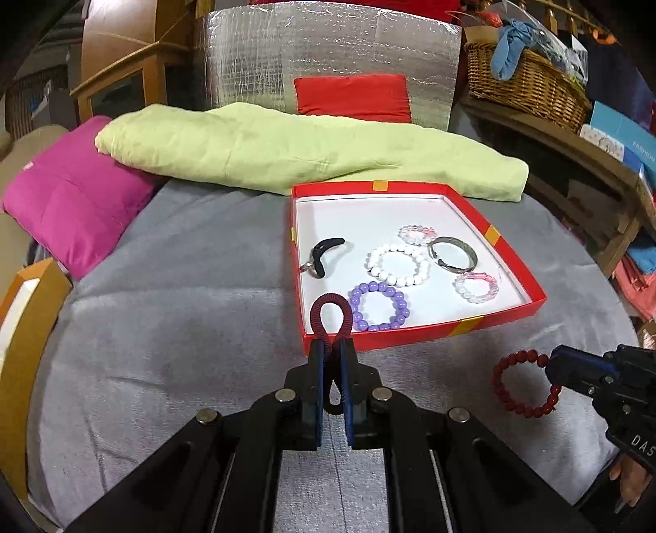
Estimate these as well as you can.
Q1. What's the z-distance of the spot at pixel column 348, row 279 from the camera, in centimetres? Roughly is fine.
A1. 25cm

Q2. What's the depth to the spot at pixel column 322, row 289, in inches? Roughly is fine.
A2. 9in

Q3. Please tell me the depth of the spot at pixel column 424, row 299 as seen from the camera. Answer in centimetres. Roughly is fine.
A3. 23cm

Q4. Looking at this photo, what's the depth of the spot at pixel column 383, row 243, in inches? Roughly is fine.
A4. 12in

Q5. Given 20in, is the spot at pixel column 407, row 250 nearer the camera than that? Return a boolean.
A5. true

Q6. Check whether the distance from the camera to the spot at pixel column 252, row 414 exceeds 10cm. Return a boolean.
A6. false

